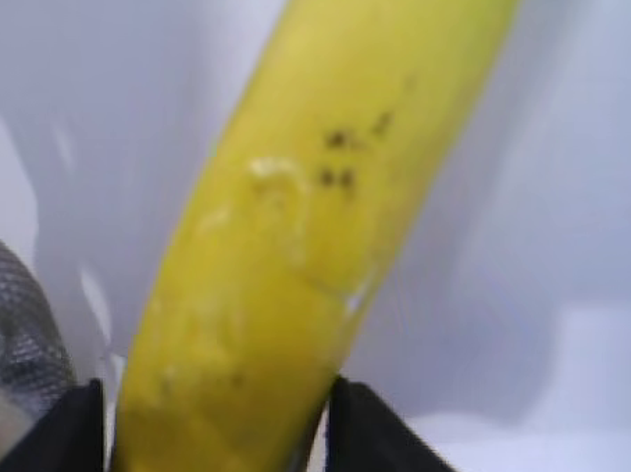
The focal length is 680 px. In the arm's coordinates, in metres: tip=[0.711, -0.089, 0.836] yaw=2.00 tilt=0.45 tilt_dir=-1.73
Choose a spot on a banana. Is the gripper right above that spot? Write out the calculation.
Banana: pixel (345, 125)
Spot straight below the gripper: (213, 430)
Gap right in the image: about 0.024 m
Gap up in the image: about 0.052 m
Image right, in the arm's axes = (cos(yaw), sin(yaw)) = (cos(2.00), sin(2.00)) = (-0.416, 0.909)
Image up, in the arm's axes = (-sin(yaw), cos(yaw)) = (-0.909, -0.416)
Move = gap right * image right + gap up * image up = 0.024 * (-0.416, 0.909) + 0.052 * (-0.909, -0.416) = (-0.057, 0.000) m
New position = tip + move = (0.711, -0.089) + (-0.057, 0.000) = (0.654, -0.089) m
Length of the move = sqrt((-0.057)^2 + 0.000^2) = 0.057 m
Lined up (within 0.02 m)? 0.057 >= 0.02, so no
